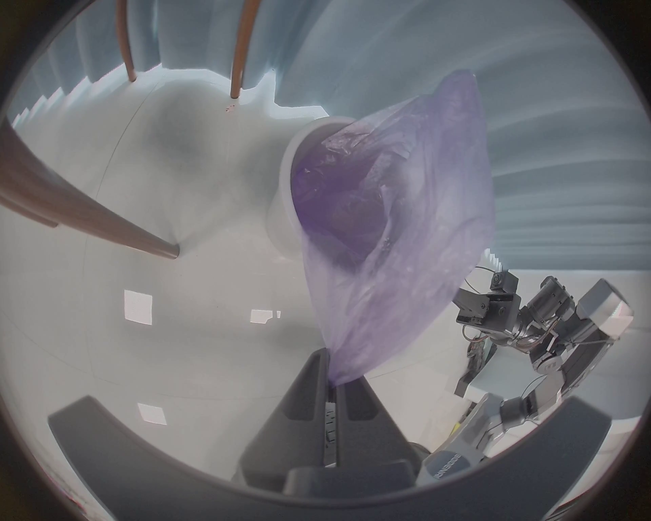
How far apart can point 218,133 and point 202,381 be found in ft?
1.93

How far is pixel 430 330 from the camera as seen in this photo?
2.332 ft

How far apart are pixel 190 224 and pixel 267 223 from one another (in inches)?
6.72

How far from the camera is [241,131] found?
1.134ft

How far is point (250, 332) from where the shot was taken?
366mm

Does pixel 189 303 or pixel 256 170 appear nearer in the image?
pixel 189 303

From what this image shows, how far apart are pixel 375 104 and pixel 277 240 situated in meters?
0.39

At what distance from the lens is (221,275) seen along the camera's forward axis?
343 millimetres

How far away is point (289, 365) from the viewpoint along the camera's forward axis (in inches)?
16.00

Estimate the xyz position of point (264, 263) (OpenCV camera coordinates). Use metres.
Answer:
(-0.140, 0.004, 0.386)

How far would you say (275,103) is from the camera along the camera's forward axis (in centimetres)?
37.6

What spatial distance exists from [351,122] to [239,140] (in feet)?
1.04

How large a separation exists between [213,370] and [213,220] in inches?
13.38

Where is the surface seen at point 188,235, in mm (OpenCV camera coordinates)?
(-292, -53, 309)

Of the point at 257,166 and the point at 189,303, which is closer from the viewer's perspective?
the point at 189,303

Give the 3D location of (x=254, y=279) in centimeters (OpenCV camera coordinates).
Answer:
(-16.1, 4.1, 37.5)

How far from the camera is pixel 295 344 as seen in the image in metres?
0.41

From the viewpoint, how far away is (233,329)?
34.8 centimetres

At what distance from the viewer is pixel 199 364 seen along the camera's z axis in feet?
1.00

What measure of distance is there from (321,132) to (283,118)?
1.063ft
